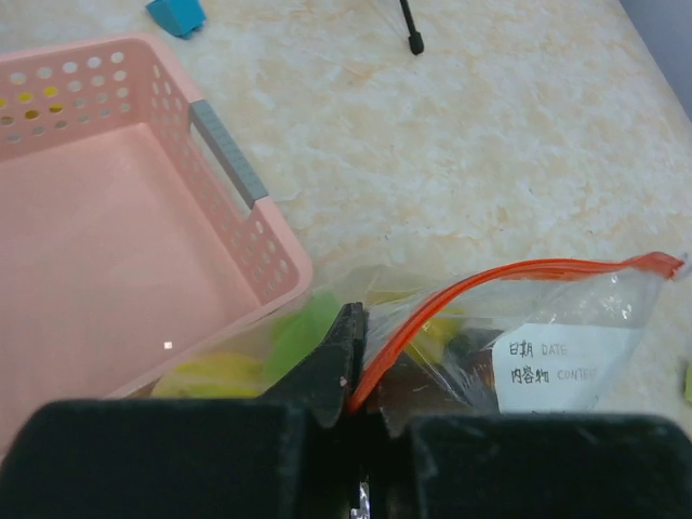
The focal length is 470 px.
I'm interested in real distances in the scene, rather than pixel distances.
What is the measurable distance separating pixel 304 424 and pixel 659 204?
661 millimetres

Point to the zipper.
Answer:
(514,276)

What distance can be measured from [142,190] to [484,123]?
36.2 cm

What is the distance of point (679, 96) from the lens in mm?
735

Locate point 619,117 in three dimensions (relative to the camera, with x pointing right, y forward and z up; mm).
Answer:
(369, 614, 192)

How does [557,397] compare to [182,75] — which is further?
[182,75]

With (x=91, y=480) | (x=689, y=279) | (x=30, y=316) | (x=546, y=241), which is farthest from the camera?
(x=689, y=279)

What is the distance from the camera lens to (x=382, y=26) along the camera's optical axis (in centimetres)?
52.7

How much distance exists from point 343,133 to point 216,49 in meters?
0.140

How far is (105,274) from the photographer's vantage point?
32.2 cm

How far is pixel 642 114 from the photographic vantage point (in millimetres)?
638

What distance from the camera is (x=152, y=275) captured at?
33.1 cm

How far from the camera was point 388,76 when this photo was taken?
1.629ft

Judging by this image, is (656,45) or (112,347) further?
(656,45)

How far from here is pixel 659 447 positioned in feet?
0.101

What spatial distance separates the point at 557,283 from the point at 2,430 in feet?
1.002

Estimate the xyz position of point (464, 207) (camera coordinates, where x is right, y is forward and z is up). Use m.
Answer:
(0.117, 0.456, 0.052)

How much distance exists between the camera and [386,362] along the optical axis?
0.096 meters

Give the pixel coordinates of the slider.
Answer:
(679,263)
